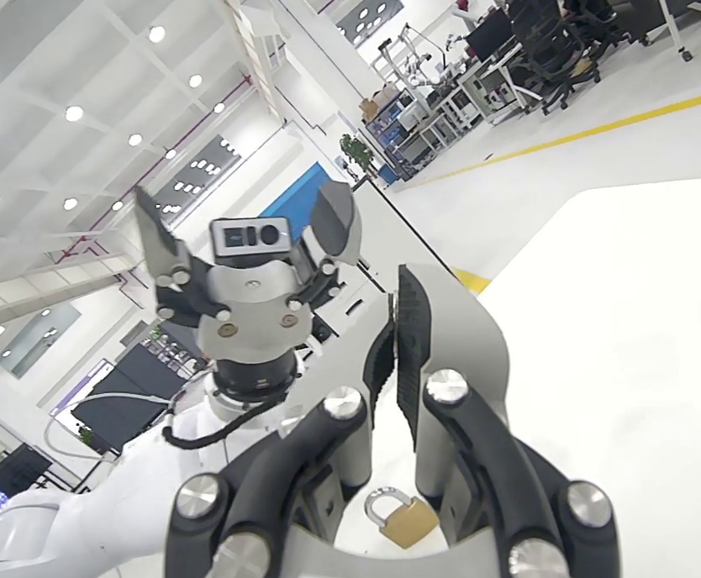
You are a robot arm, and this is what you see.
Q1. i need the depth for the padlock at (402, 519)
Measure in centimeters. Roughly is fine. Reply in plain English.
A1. The estimated depth of the padlock at (402, 519) from the camera is 35 centimeters.

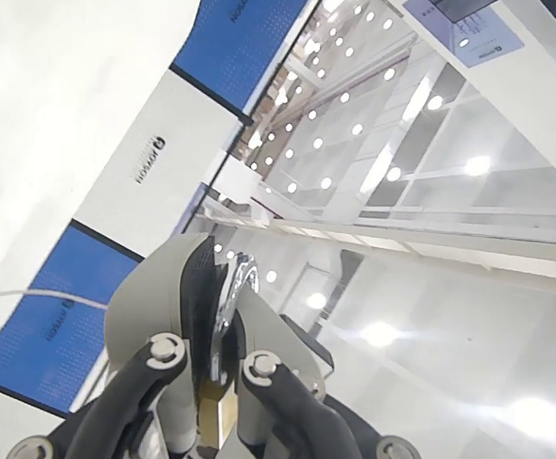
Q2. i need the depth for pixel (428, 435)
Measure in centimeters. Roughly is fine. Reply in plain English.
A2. The estimated depth of pixel (428, 435) from the camera is 664 centimeters.

